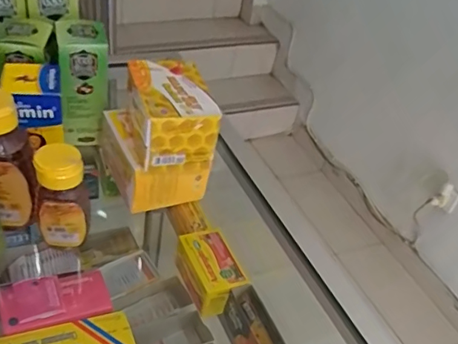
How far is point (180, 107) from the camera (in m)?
0.449
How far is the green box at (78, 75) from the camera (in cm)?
54.4
